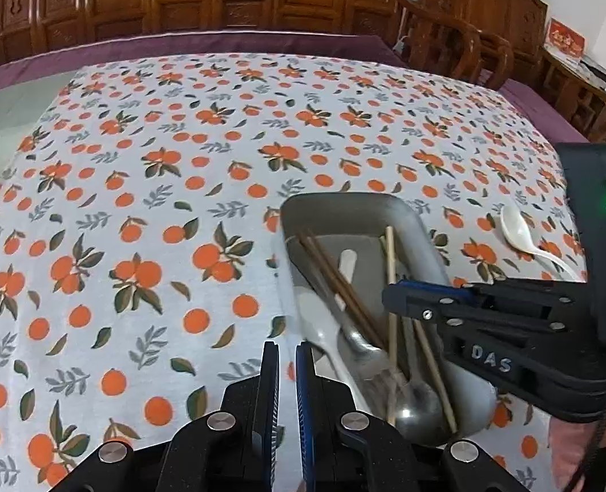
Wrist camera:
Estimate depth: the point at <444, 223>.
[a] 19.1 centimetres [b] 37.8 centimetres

[b] 37.8 centimetres

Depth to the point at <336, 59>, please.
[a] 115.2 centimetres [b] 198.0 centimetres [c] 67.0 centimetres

[c] 67.0 centimetres

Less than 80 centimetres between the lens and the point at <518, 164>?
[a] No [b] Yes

[b] Yes

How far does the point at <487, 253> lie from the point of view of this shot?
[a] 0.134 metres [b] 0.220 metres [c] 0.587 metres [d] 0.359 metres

[d] 0.359 metres

